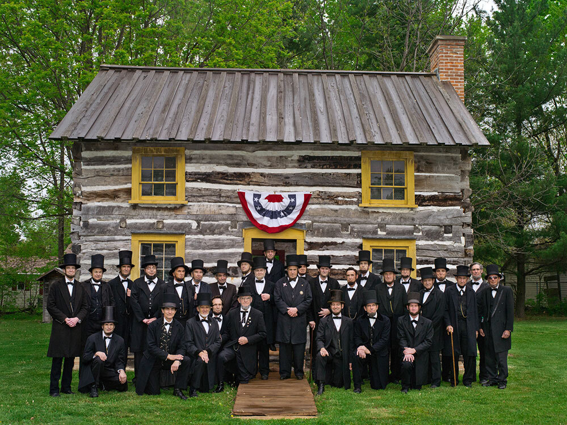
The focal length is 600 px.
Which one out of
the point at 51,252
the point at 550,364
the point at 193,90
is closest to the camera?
the point at 550,364

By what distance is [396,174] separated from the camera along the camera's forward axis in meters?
12.6

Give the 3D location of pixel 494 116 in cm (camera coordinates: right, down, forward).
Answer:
(863, -392, 2451)

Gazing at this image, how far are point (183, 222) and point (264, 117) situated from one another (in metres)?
2.87

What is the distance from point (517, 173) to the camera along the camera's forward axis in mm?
21543

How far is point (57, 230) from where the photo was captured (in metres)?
26.9

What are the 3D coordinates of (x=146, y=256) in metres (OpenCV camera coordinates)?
(-2.44, 0.79, 10.70)

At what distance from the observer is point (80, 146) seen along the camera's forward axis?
12432mm

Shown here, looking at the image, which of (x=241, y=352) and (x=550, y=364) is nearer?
(x=241, y=352)

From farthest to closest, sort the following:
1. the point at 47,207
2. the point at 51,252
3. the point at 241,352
1. the point at 51,252
2. the point at 47,207
3. the point at 241,352

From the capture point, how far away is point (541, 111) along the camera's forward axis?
80.5 feet

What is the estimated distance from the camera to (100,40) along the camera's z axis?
928 inches

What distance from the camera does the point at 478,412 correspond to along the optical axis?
26.3 feet

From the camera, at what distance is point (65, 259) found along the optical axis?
9.33 m

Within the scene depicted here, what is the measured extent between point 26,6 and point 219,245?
15.0 meters

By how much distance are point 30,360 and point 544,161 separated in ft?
65.1

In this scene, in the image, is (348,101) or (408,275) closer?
(408,275)

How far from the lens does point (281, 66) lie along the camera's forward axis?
2886 cm

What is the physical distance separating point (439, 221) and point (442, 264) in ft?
6.68

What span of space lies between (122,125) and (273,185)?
3.34m

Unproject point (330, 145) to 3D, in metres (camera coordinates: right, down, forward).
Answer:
(0.97, -1.39, 12.41)

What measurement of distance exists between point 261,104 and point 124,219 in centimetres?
405

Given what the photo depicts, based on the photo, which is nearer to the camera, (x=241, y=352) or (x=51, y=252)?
(x=241, y=352)
